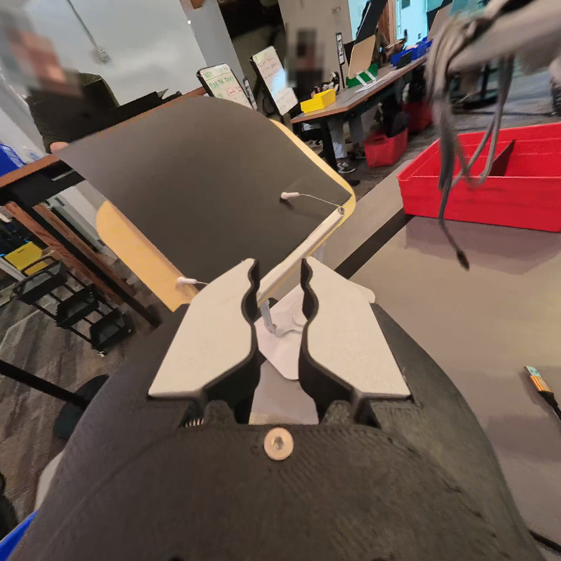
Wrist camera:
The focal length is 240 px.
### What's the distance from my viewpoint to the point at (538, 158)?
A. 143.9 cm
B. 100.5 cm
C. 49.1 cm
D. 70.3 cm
C

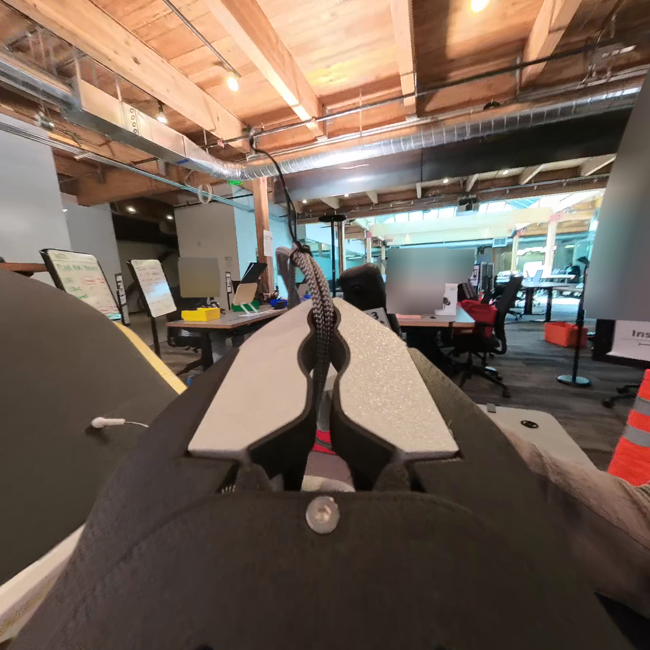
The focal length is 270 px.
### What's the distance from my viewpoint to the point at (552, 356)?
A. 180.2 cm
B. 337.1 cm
B

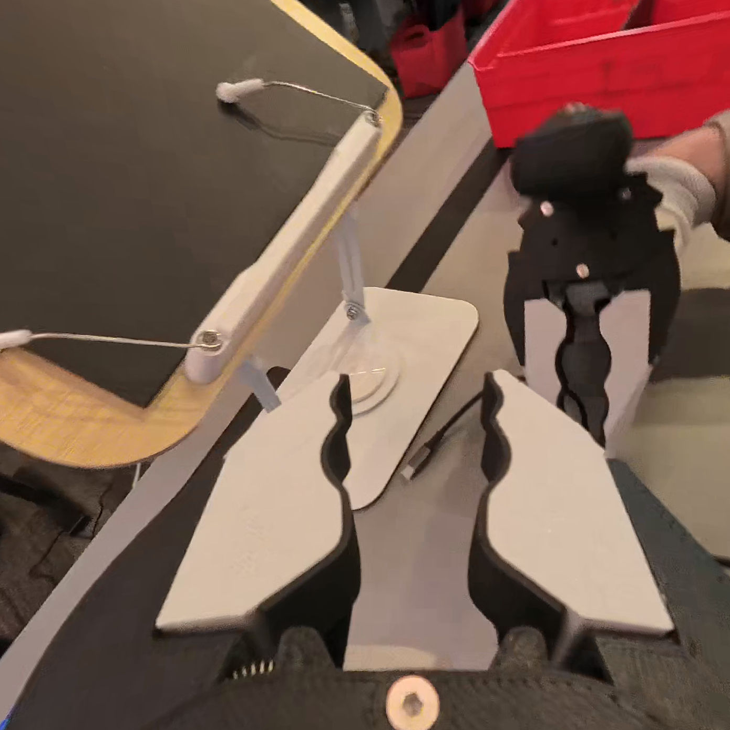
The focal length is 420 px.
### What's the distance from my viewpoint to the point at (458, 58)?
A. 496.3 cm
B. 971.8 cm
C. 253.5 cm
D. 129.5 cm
C

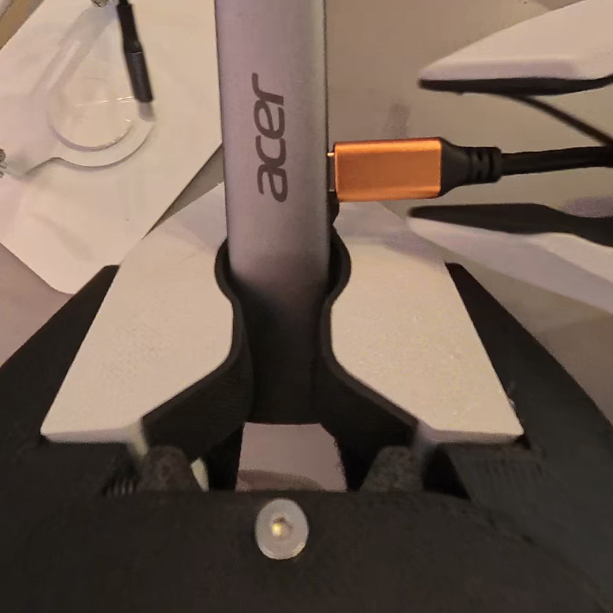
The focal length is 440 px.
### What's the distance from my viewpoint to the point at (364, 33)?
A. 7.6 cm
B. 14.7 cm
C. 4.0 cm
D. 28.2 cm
D

